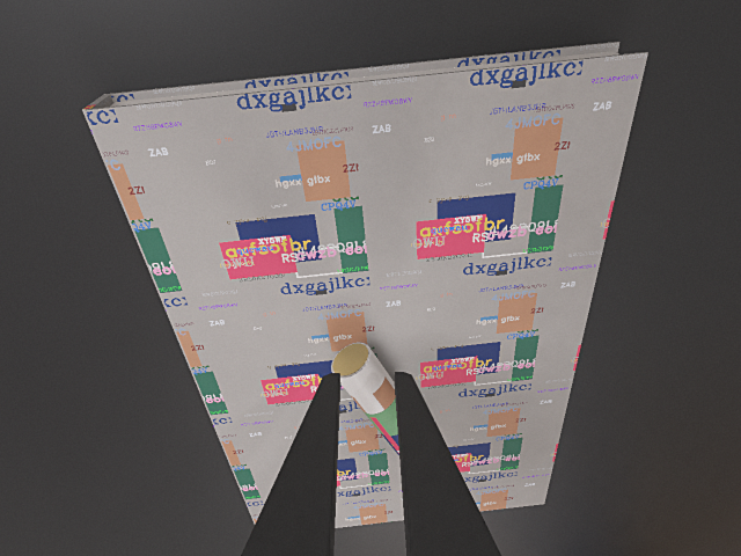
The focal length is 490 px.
side shift to align with the book - Right by 5 mm
closer object to fingertips the battery vs point <206, 311> - The battery
the book forward distance from tips along the tool axis - 23 mm
left or right from the gripper to point <733, 485> - Right
